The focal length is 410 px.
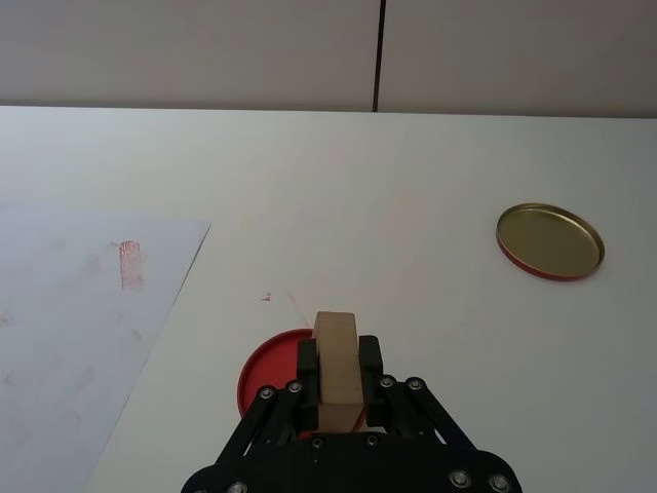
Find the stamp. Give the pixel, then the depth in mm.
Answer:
(335,337), 171 mm

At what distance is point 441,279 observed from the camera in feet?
0.829

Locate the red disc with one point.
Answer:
[266,378]

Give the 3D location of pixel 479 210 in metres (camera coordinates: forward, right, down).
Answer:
(0.295, 0.112, -0.027)

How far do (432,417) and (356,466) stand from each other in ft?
0.141

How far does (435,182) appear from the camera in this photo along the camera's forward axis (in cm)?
31.6

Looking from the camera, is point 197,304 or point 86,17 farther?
point 86,17

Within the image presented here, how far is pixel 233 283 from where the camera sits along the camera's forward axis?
9.93 inches

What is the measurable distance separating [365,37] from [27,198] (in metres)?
0.299

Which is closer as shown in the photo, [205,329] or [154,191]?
[205,329]

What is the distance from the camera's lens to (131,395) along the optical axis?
204 millimetres

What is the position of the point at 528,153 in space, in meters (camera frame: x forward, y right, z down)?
(0.338, 0.170, -0.079)

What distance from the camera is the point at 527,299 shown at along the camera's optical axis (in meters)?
0.242

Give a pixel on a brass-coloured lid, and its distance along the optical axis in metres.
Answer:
(550, 239), 0.271 metres

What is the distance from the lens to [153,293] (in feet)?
0.813

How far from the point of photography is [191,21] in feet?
1.109

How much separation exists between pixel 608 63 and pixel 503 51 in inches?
3.57

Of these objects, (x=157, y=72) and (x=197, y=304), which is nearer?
(x=197, y=304)

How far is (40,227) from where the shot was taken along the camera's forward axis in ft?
0.943

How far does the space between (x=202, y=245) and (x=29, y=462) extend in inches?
5.67
